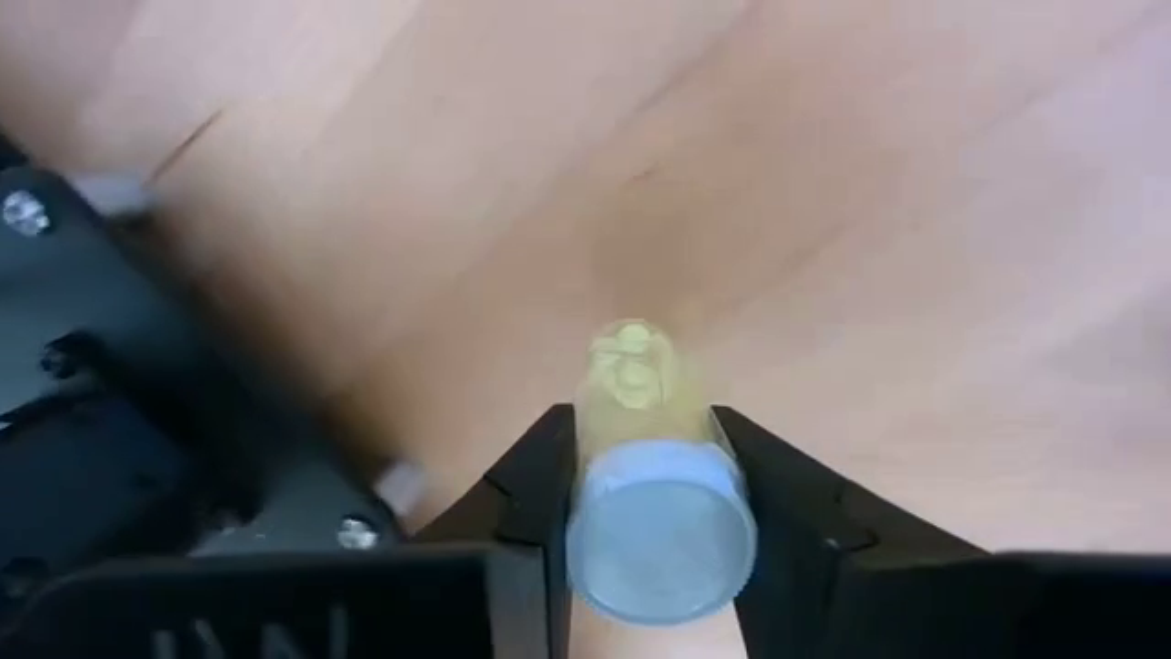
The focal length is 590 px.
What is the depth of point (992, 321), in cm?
12.5
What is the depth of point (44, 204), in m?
0.135
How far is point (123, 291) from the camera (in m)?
0.141
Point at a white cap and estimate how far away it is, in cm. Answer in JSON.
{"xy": [661, 540], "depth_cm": 7.5}
